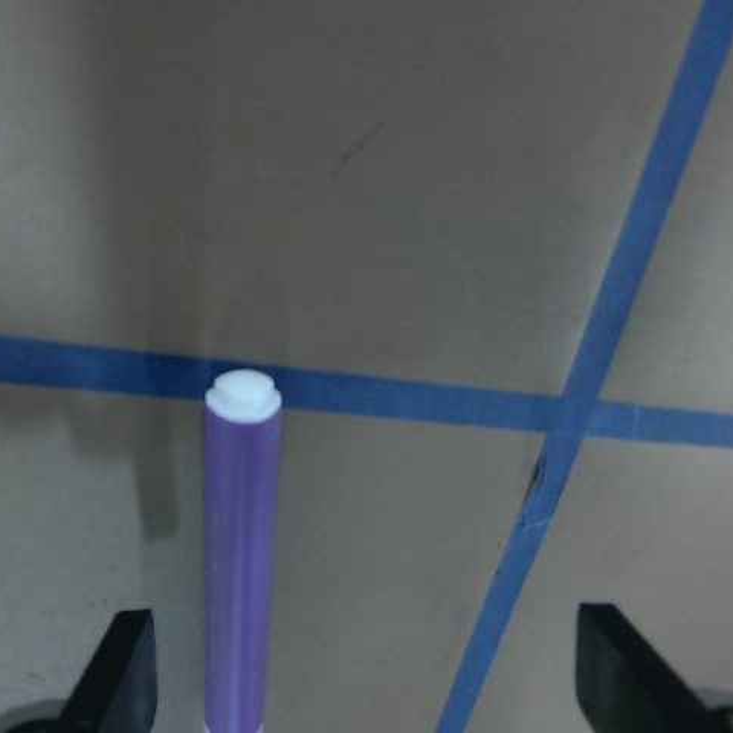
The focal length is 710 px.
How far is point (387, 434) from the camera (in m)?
0.183
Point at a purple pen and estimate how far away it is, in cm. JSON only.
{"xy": [243, 420], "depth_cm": 16.2}
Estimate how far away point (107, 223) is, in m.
0.146
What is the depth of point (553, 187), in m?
0.162
